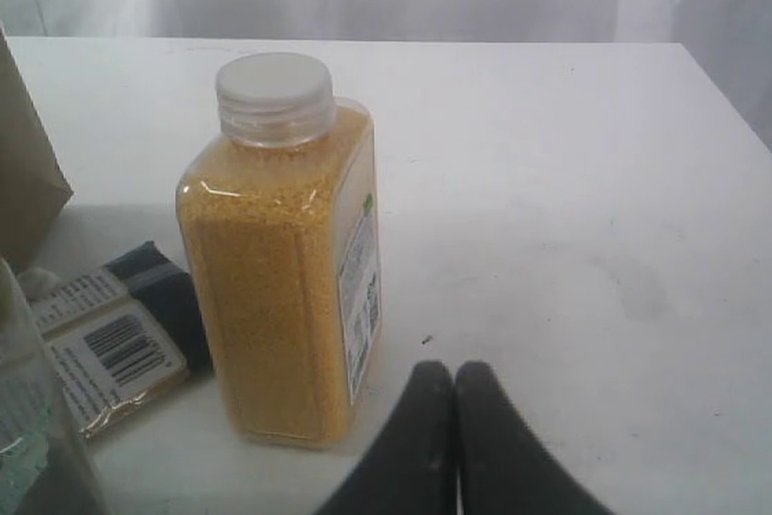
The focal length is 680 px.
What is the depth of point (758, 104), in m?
0.79
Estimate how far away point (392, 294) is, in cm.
38.9
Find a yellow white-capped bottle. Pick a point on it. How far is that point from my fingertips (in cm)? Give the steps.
Where the fingertips would meet: at (450, 425), depth ≈ 12.0 cm
Yellow white-capped bottle: at (278, 279), depth ≈ 24.5 cm
Forward = object depth - fingertip depth = 24.5 - 12.0 = 12.5 cm
Right of the fingertips ≈ -6.0 cm
Down from the fingertips ≈ -1.7 cm
Distance = √(forward² + right² + down²) = √(12.5² + (-6.0)² + (-1.7)²) = 14.0 cm
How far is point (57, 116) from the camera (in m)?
0.55
